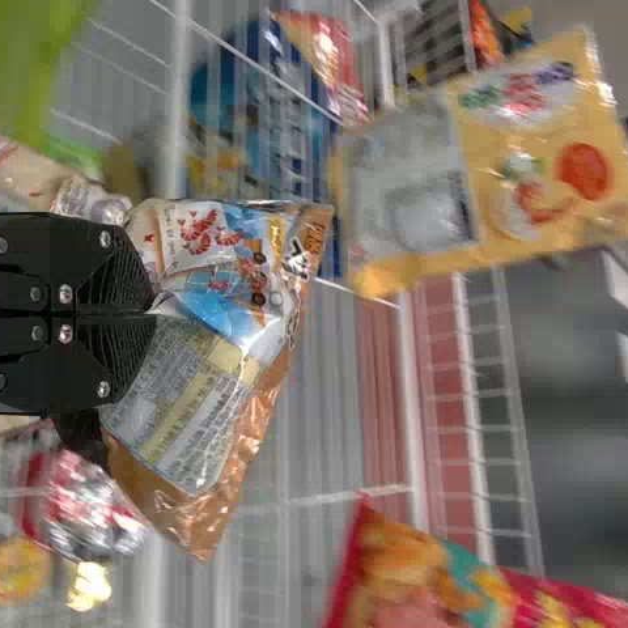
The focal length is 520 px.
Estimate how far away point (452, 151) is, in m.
0.40
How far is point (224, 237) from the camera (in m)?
0.20
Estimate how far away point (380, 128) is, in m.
0.45
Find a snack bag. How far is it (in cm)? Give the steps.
Position in the image: (503, 166)
Opposite edges: (338, 194), (622, 130)
Span in the image = √((622 - 338)² + (194 - 130)²) = 291 px
Real span ≈ 22.3 cm
Distance from the camera = focal length × real span / span in the image = 520 × 22.3 / 291 = 39.8 cm
